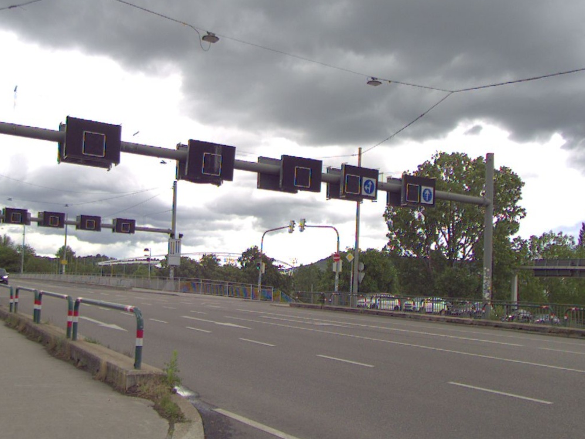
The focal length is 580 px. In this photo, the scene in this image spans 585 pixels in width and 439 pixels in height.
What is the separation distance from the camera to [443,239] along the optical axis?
7542 centimetres

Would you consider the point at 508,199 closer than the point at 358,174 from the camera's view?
No

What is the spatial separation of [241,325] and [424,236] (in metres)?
61.6

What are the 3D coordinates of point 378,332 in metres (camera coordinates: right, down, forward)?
(2.13, 2.74, 14.78)

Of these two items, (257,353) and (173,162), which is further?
(173,162)

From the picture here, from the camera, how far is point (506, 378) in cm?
855

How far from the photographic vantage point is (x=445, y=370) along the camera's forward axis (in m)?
9.07

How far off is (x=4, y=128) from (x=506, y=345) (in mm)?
14929

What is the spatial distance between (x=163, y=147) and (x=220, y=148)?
6.97ft

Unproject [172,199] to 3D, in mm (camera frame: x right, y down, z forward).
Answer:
(-11509, -1864, 54519)

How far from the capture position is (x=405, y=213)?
71960 millimetres

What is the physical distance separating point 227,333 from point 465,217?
63.4 metres

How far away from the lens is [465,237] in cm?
8194

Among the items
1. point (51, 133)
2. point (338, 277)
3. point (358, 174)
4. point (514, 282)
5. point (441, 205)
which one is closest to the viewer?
point (51, 133)

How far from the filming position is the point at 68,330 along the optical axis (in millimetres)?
9052

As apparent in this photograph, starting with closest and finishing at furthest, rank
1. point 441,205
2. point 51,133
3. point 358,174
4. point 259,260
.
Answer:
1. point 51,133
2. point 358,174
3. point 259,260
4. point 441,205

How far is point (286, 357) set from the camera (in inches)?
375

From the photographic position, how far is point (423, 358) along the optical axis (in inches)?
400

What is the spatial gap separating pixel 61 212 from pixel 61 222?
3.03 ft

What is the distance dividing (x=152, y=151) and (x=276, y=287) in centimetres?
3841

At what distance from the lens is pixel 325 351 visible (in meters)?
10.6

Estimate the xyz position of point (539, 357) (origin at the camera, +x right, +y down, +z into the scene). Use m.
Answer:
(4.53, 2.47, 11.26)

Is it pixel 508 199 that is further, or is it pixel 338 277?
pixel 508 199
